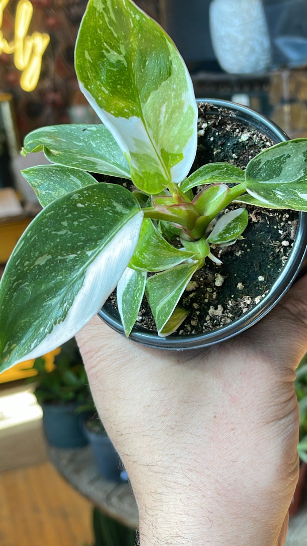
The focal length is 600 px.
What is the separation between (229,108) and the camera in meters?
0.42

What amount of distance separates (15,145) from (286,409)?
268 centimetres

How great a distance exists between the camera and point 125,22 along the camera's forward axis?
0.27 metres

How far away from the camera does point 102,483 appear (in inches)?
42.5

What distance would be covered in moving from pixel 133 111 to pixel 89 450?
1.02 meters

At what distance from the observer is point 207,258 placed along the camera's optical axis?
16.4 inches

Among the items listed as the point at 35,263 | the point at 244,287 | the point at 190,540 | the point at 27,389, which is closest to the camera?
the point at 35,263

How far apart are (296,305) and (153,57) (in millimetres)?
243

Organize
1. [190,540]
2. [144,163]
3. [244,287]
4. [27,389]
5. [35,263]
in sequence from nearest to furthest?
[35,263]
[144,163]
[244,287]
[190,540]
[27,389]

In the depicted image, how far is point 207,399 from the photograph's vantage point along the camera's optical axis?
17.8 inches

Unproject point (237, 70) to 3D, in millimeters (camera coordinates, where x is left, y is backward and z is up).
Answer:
(-108, -750, 262)

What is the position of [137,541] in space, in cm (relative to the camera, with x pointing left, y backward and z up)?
(1, -59, -25)

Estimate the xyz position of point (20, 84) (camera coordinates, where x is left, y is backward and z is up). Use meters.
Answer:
(0.66, -2.92, 0.94)

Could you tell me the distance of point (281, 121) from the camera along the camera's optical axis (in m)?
0.70

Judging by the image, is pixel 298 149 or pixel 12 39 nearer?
pixel 298 149

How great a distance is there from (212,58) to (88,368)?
490mm

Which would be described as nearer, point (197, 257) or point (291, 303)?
point (197, 257)

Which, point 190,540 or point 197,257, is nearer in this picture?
point 197,257

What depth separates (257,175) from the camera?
1.03 feet

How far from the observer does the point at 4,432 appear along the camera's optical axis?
257cm

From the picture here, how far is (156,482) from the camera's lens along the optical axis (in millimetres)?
482

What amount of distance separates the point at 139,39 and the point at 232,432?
0.96 feet

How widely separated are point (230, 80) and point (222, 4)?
0.12 meters
